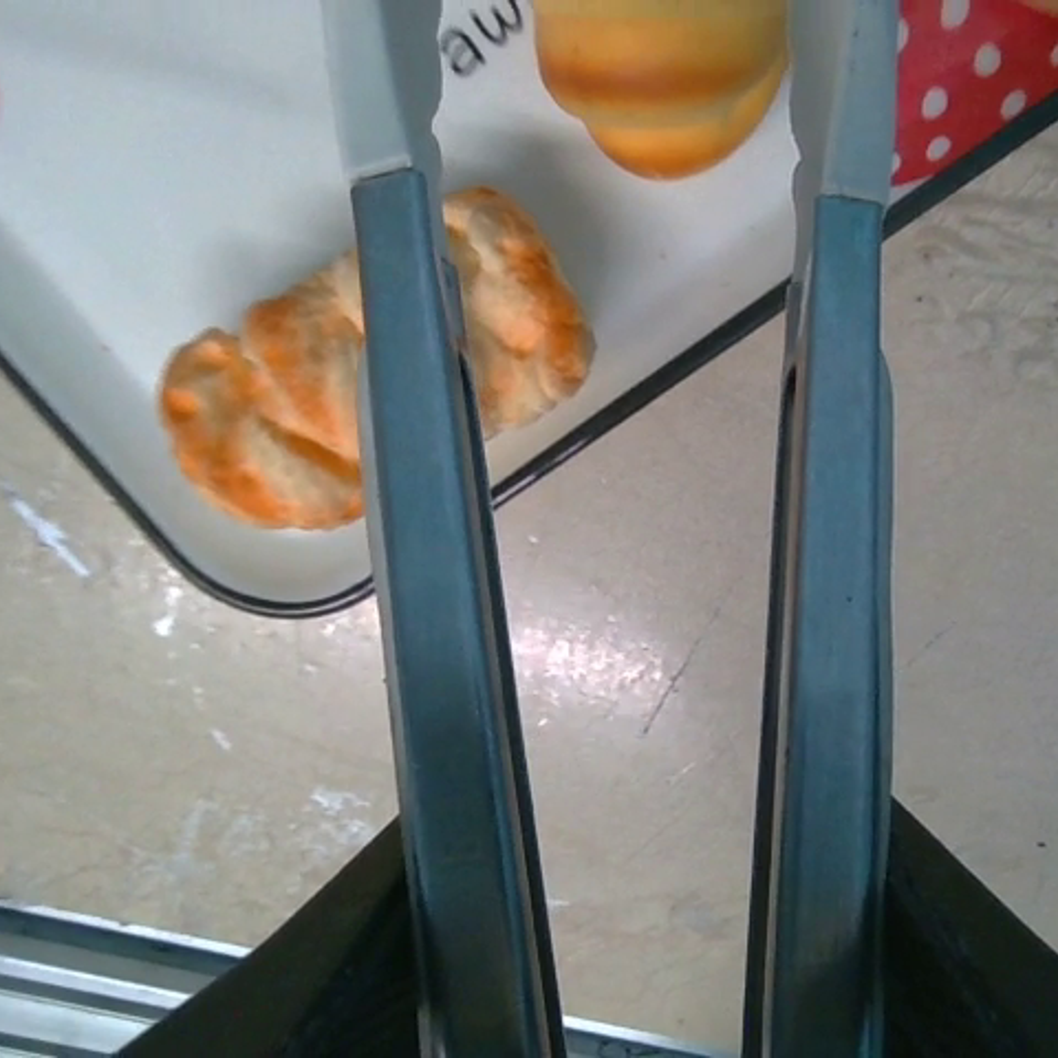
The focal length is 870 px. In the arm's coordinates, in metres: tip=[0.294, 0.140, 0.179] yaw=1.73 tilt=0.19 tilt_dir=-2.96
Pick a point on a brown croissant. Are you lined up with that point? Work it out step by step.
Brown croissant: at (254, 402)
Spot straight below the gripper: (656, 465)
Error right in the picture ≈ -0.102 m
Error up in the picture ≈ 0.027 m
Picture right, in the arm's axes = (cos(yaw), sin(yaw)) = (cos(1.73), sin(1.73)) = (-0.159, 0.987)
Picture up, in the arm's axes = (-sin(yaw), cos(yaw)) = (-0.987, -0.159)
Move = error right × picture right + error up × picture up = -0.102 × (-0.159, 0.987) + 0.027 × (-0.987, -0.159) = (-0.010, -0.105) m
New position = tip + move = (0.294, 0.140) + (-0.010, -0.105) = (0.284, 0.035) m
Distance to move = √((-0.010)² + (-0.105)²) = 0.105 m
Lined up (within 0.02 m)? 0.105 ≥ 0.02, so no
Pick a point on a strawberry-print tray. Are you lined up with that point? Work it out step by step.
Strawberry-print tray: at (137, 164)
Spot straight below the gripper: (656, 465)
Error right in the picture ≈ -0.144 m
Error up in the picture ≈ 0.088 m
Picture right, in the arm's axes = (cos(yaw), sin(yaw)) = (cos(1.73), sin(1.73)) = (-0.159, 0.987)
Picture up, in the arm's axes = (-sin(yaw), cos(yaw)) = (-0.987, -0.159)
Move = error right × picture right + error up × picture up = -0.144 × (-0.159, 0.987) + 0.088 × (-0.987, -0.159) = (-0.064, -0.156) m
New position = tip + move = (0.294, 0.140) + (-0.064, -0.156) = (0.230, -0.016) m
Distance to move = √((-0.064)² + (-0.156)²) = 0.169 m
Lined up (within 0.02 m)? 0.169 ≥ 0.02, so no
